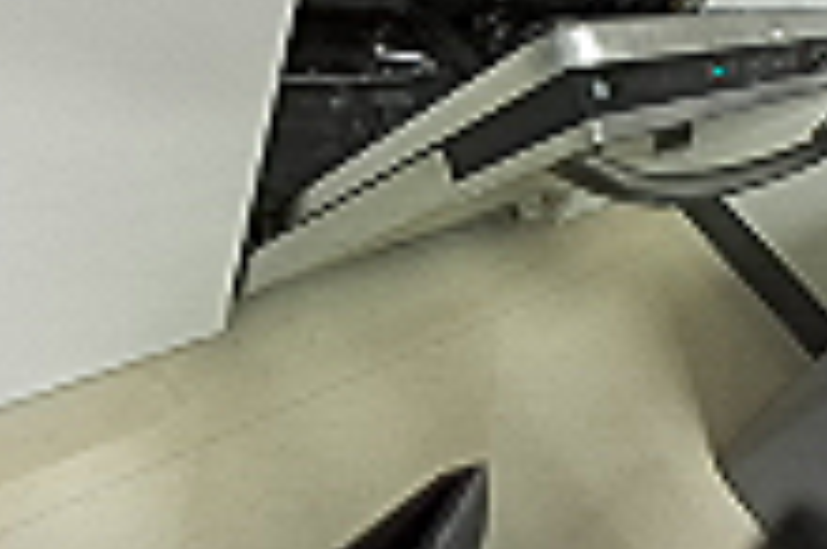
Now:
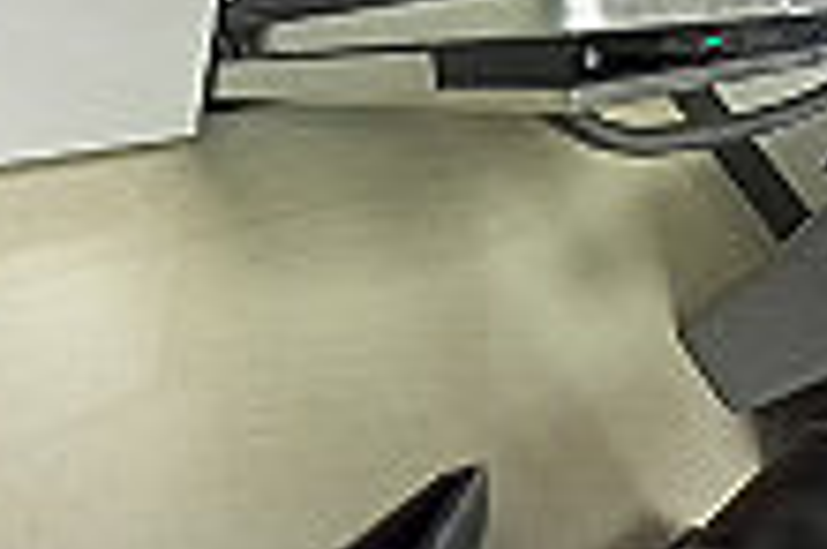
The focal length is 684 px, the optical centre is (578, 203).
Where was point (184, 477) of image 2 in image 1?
out of view
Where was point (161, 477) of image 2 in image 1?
out of view
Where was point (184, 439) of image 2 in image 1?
out of view
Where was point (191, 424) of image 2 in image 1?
out of view
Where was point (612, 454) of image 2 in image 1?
out of view
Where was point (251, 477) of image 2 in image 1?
out of view
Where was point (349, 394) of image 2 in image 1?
out of view
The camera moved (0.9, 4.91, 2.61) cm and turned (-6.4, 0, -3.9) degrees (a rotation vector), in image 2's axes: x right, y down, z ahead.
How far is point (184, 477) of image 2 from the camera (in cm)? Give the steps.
In image 1: out of view, so can't triangulate
Estimated depth ≈ 77.8 cm
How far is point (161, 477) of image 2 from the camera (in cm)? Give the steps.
In image 1: out of view, so can't triangulate
Estimated depth ≈ 76.8 cm
